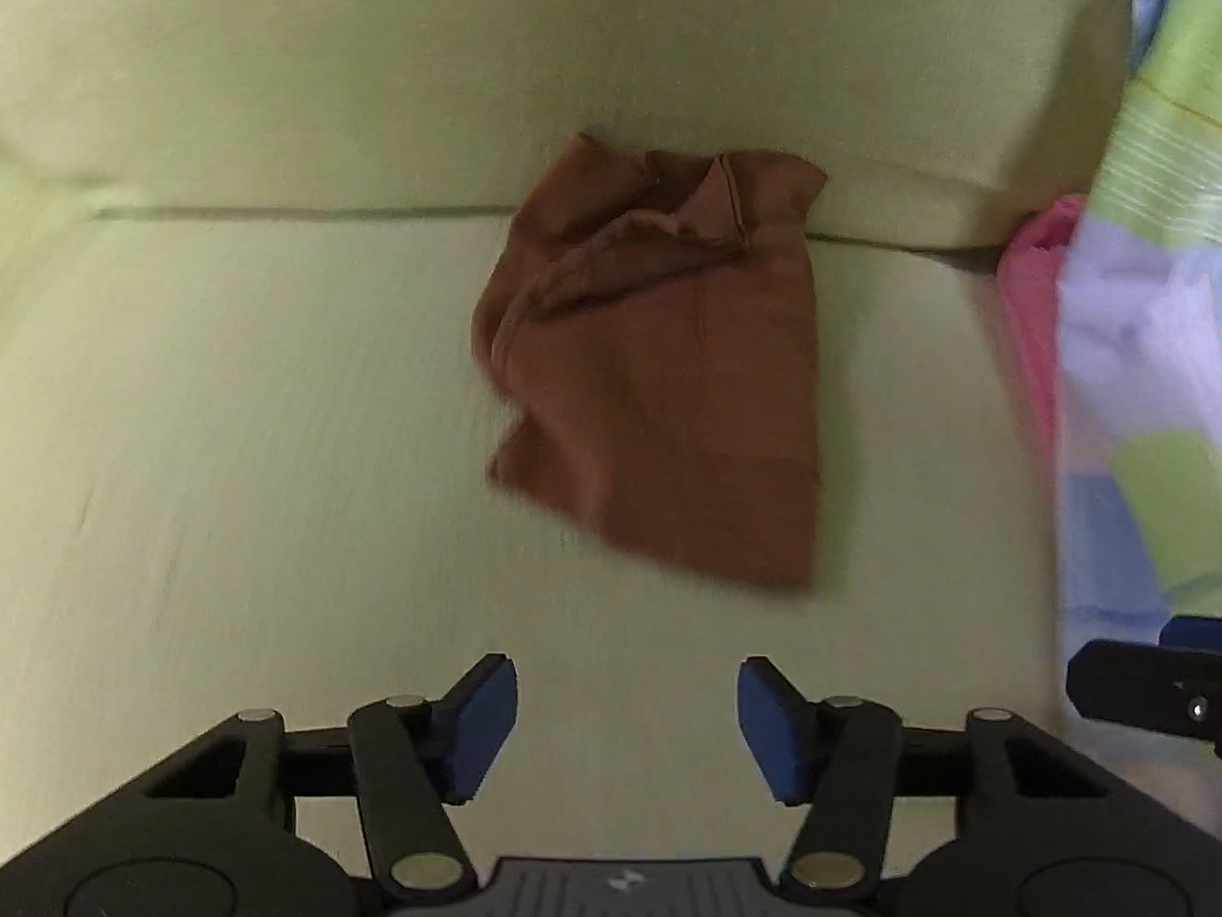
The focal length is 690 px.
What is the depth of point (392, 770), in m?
0.078
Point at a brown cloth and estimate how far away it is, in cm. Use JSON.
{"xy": [648, 323], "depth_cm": 28.1}
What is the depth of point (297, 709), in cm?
21.7
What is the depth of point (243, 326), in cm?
29.3
